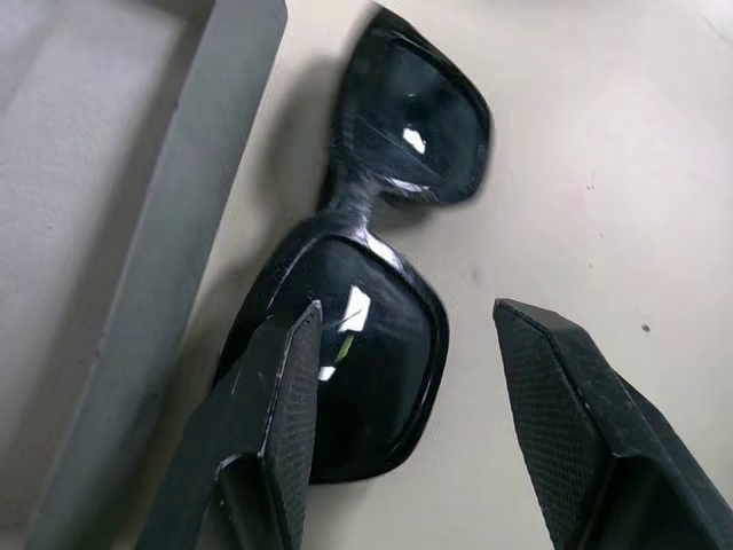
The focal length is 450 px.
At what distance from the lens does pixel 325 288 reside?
4.40 inches

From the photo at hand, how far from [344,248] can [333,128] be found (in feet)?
0.122

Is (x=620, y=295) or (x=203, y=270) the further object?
(x=620, y=295)

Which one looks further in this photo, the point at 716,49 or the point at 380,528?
the point at 716,49

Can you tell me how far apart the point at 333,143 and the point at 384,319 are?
0.168ft

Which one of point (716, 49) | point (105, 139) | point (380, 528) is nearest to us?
point (380, 528)

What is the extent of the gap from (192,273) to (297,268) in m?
0.027

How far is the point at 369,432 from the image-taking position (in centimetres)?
10.4

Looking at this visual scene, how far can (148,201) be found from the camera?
92mm

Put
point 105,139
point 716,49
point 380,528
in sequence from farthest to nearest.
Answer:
point 716,49 → point 105,139 → point 380,528

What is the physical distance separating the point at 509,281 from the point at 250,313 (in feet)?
0.267

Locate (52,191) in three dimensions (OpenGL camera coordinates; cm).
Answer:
(-8.4, 2.3, -12.0)

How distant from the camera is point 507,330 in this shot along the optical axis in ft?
0.343

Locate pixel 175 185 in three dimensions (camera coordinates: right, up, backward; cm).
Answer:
(-4.3, 2.1, -10.1)

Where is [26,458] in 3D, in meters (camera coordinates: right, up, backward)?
(-0.073, -0.039, -0.096)

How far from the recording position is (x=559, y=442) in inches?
2.82

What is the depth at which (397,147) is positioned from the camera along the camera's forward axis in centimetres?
13.0

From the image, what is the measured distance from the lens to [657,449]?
0.198ft

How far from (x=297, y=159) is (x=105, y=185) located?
54mm

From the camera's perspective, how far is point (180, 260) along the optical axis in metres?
0.107

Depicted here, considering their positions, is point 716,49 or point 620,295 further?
point 716,49

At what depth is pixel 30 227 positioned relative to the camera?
11.5 centimetres

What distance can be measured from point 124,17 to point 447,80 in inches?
4.12
